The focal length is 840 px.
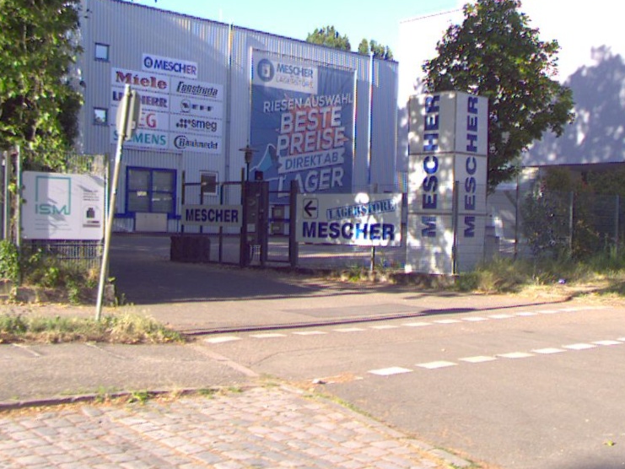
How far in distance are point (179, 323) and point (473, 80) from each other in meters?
13.3

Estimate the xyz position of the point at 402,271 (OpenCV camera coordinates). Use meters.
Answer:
(2.17, 0.87, 20.43)

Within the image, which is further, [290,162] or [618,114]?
[290,162]

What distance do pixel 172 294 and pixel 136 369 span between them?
7803 millimetres

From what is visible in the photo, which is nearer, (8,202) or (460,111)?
(8,202)

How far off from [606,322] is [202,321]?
21.1 feet

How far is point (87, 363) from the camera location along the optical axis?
23.9 feet

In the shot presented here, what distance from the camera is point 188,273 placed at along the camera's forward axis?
66.0ft

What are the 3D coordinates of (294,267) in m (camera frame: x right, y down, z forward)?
(-0.50, 0.87, 22.38)

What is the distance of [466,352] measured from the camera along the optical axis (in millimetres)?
9524

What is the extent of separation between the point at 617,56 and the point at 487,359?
32869mm

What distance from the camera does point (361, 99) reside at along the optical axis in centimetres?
5666

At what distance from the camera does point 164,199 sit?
46.4 meters

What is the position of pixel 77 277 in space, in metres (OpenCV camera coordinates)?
(-3.72, 0.65, 13.08)

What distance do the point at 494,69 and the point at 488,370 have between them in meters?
14.4

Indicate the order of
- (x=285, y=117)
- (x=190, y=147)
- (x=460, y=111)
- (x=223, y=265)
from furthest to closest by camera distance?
(x=285, y=117), (x=190, y=147), (x=223, y=265), (x=460, y=111)

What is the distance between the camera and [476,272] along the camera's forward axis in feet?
63.1

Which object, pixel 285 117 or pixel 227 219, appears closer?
pixel 227 219

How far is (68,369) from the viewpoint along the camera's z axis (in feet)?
22.5

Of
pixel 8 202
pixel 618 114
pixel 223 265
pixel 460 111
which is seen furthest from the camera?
pixel 618 114

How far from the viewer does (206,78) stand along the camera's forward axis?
48.0 m

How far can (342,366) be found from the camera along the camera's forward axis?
8.41 meters

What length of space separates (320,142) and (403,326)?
141 ft
